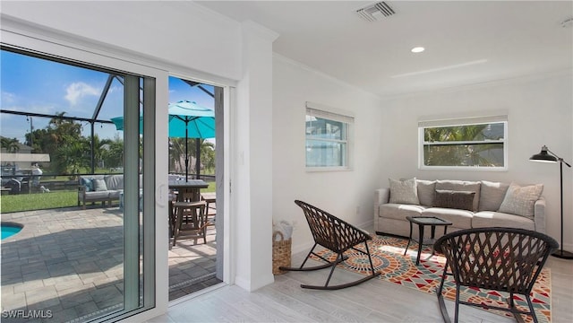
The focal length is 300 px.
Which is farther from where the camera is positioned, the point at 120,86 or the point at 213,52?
the point at 213,52

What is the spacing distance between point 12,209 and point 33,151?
360 mm

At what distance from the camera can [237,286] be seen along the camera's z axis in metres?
2.89

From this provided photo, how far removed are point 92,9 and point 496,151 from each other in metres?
5.50

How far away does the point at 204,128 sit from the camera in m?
4.98

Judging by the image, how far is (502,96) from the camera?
472 cm

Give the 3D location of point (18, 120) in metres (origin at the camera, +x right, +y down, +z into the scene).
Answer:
(-1.59, -0.24, 1.81)

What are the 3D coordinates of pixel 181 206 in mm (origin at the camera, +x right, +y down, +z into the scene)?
(-1384, 595, 4008)

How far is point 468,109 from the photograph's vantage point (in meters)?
5.02

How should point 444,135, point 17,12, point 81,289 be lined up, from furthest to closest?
point 444,135, point 81,289, point 17,12

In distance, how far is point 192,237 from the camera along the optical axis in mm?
4254

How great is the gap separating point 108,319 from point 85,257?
0.47 meters

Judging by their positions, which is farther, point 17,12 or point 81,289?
point 81,289

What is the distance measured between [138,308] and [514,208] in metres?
4.50

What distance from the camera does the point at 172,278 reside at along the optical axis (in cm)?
303

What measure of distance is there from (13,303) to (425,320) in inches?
108

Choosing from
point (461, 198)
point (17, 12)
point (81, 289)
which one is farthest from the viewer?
point (461, 198)

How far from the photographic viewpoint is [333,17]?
2676 mm

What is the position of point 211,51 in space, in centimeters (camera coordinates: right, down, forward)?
(-65, -95, 263)

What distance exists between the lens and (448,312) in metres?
2.45

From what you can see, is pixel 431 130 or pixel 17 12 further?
pixel 431 130

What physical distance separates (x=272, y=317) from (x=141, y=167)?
1.52 meters

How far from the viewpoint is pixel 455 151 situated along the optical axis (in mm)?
5270
